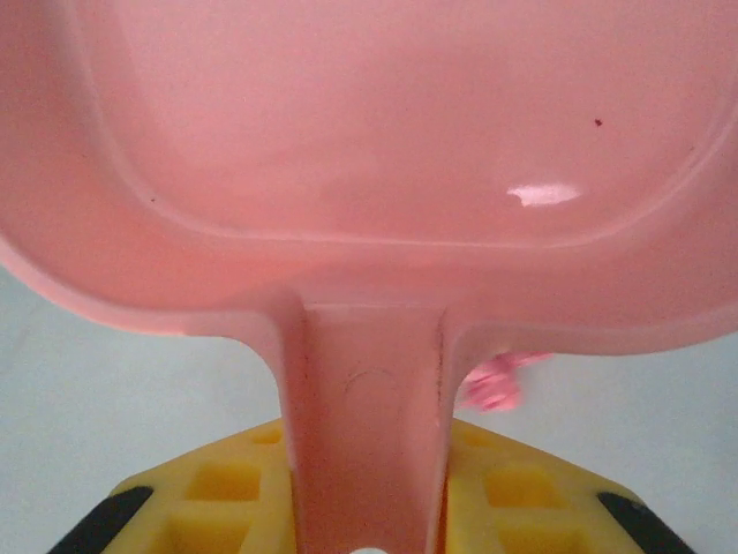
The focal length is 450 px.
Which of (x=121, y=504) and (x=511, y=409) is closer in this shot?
(x=121, y=504)

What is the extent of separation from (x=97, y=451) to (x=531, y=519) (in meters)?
0.30

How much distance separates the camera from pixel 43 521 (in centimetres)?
27.8

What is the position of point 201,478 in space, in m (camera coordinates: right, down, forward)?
(-0.024, 0.030, 0.066)

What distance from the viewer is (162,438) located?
0.27 m

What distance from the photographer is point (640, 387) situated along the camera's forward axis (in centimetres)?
23.4

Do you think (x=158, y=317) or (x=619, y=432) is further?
(x=619, y=432)

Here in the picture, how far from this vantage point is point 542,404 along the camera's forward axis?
0.789 feet

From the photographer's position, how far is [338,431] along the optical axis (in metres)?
0.07

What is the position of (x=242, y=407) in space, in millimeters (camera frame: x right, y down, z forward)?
(-73, 77, 266)

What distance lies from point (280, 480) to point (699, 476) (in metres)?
0.25

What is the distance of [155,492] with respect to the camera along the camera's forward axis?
0.06 m

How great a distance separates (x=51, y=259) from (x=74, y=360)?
0.26 m

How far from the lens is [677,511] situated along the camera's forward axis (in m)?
0.23

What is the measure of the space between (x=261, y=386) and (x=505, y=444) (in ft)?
0.69

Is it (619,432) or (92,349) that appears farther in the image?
(92,349)

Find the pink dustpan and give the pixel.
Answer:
(369, 139)

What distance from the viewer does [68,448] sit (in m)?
0.28
